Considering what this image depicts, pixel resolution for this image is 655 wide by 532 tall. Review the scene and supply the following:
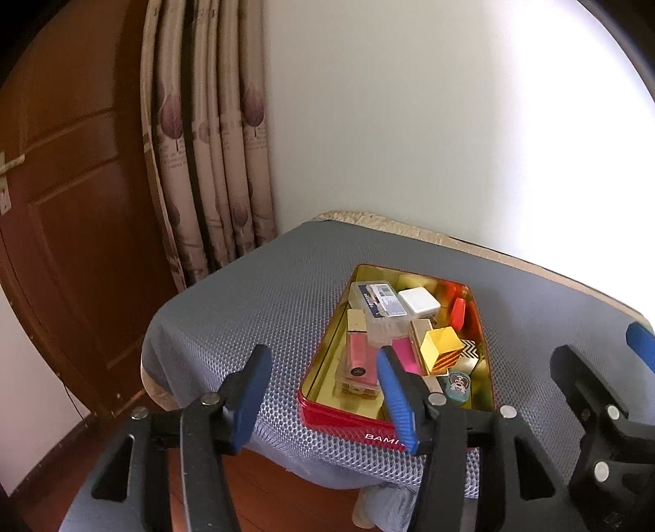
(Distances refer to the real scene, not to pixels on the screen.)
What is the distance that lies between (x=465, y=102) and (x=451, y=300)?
49.0 cm

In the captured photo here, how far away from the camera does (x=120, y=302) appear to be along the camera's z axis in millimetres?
582

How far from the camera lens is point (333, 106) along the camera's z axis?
1.951ft

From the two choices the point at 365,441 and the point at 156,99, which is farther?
the point at 156,99

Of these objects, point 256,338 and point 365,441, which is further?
point 256,338

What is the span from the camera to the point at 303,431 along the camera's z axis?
0.713ft

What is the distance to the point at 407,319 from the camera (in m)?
0.299

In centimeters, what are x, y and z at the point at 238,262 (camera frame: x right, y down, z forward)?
(-17.6, -3.7, 48.8)

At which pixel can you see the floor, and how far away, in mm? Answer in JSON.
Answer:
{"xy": [262, 491], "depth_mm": 525}

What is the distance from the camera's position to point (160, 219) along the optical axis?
1.953ft

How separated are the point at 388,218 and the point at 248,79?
0.575 m

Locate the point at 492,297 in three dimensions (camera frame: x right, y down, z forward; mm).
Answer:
(305, 32, 387)

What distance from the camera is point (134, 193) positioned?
535 millimetres

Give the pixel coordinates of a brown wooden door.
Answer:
(74, 205)

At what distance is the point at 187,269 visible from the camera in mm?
706

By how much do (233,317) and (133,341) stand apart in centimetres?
60.0

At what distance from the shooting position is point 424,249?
1.793 ft

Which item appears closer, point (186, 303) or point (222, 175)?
point (186, 303)

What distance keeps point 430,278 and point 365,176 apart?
17.39 inches

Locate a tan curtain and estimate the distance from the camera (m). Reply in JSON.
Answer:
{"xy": [213, 164], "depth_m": 0.644}

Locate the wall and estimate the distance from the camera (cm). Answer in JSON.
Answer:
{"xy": [409, 123], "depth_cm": 53.0}
